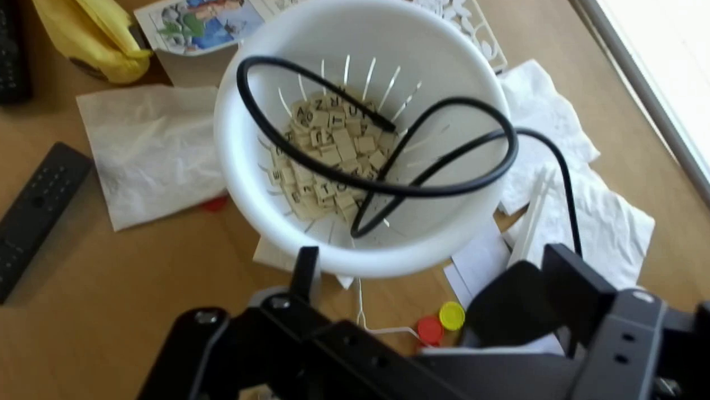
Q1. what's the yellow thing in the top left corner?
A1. a banana

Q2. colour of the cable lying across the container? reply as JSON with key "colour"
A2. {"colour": "black"}

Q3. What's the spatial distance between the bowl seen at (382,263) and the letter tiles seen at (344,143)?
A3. 19.0cm.

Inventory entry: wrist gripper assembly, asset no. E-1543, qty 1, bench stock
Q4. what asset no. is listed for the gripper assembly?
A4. E-1543

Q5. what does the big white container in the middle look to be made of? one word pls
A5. Plastic

